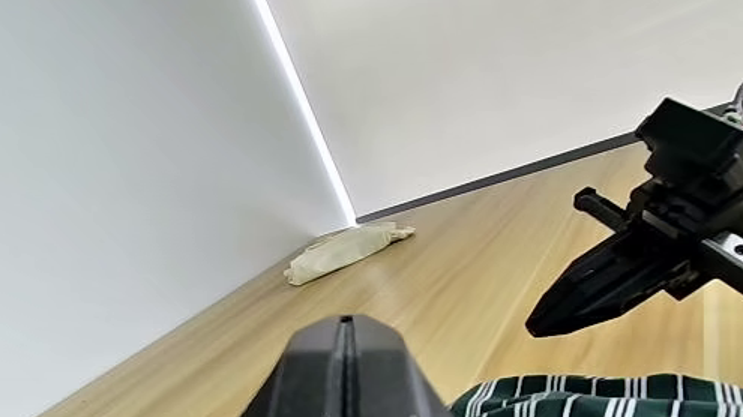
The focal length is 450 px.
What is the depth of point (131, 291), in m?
0.73
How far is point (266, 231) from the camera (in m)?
0.93
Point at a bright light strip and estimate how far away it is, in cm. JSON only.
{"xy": [279, 51], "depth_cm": 97.3}
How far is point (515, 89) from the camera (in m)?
0.83
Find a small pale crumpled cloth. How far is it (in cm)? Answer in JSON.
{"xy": [347, 251], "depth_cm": 77.1}
